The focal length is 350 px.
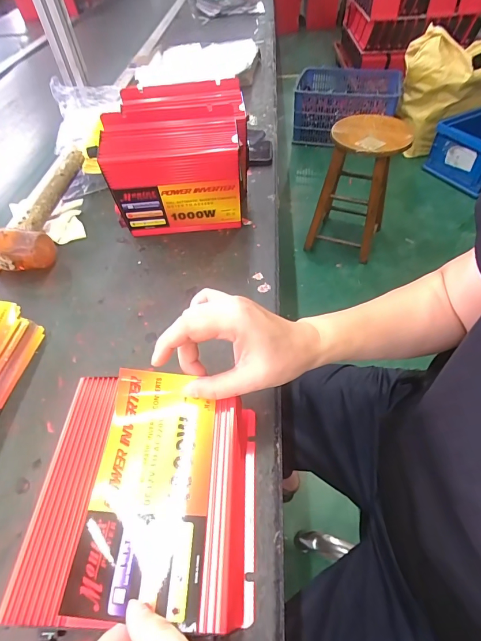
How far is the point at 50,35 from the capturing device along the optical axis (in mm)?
613

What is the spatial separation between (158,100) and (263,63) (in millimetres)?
669

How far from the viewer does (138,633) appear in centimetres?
19.0

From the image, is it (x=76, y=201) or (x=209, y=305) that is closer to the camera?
(x=209, y=305)

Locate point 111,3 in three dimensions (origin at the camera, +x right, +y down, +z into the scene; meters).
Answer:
(-0.470, -1.158, 1.285)

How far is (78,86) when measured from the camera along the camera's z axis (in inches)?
26.62

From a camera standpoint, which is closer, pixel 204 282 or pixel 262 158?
pixel 204 282

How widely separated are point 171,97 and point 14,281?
0.330 metres

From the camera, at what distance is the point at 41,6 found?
576 millimetres

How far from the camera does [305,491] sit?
0.945 metres

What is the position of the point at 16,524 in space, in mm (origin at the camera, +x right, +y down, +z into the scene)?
(-193, 176, 303)

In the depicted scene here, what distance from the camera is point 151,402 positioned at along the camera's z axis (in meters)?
0.288

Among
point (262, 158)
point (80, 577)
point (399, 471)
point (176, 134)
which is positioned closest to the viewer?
point (80, 577)

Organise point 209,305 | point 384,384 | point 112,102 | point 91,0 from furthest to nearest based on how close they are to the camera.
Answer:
1. point 91,0
2. point 112,102
3. point 384,384
4. point 209,305

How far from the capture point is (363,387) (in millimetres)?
516

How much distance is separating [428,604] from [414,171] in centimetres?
181.3

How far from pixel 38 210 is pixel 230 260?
287 millimetres

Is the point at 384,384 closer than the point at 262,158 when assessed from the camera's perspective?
Yes

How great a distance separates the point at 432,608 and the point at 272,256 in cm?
40.5

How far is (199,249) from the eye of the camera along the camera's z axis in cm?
51.1

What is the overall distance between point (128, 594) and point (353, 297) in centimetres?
130.5

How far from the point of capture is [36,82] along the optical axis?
0.923 meters

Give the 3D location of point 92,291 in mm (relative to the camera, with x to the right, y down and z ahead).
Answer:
(-197, -39, 468)
